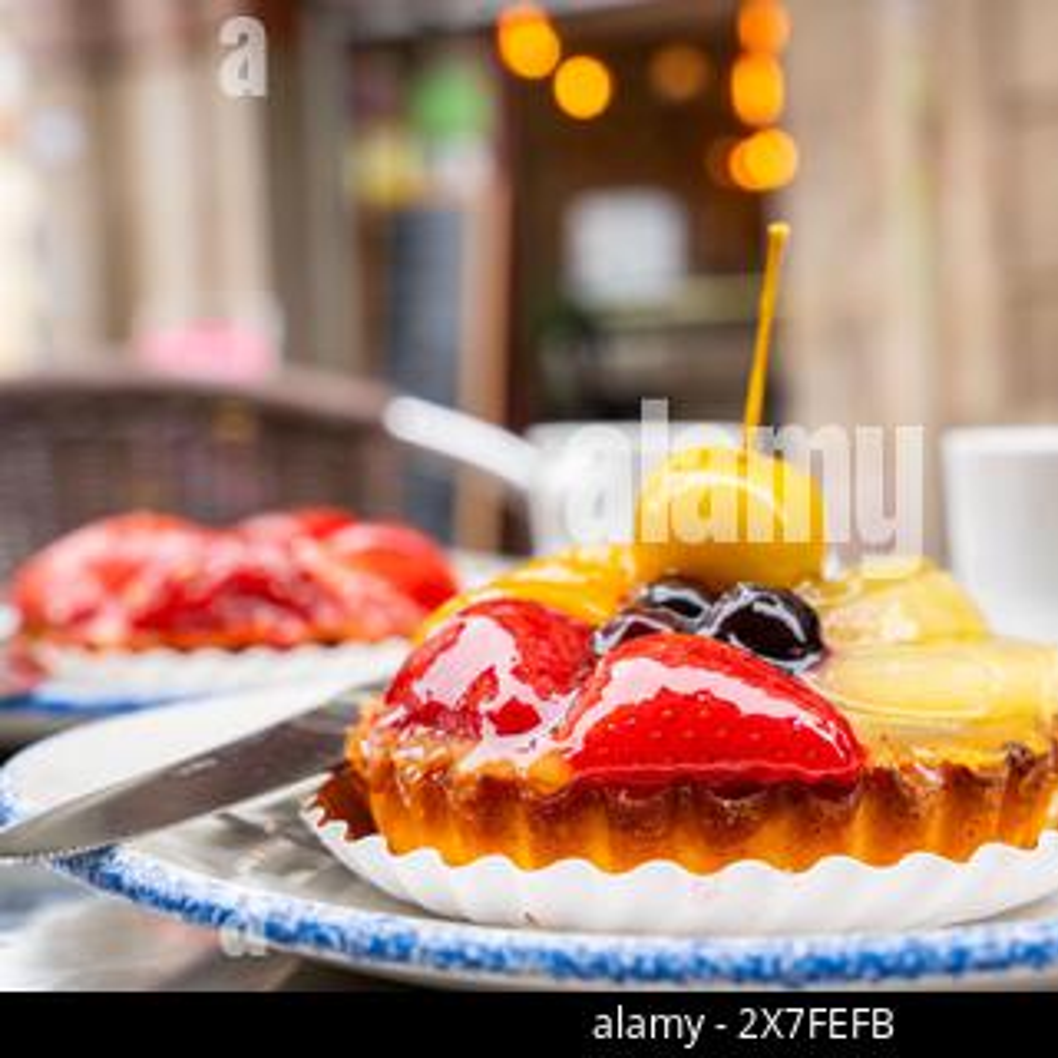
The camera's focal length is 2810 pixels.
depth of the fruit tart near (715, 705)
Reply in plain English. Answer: 370 mm.
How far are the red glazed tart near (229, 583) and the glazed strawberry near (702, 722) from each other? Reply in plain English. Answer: 224 mm
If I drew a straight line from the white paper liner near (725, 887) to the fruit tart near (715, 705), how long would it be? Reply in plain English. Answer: It comes to 26 mm.
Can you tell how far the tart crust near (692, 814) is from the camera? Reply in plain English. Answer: I'd estimate 373 mm.
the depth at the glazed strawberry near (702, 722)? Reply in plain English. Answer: Estimated at 370 mm.
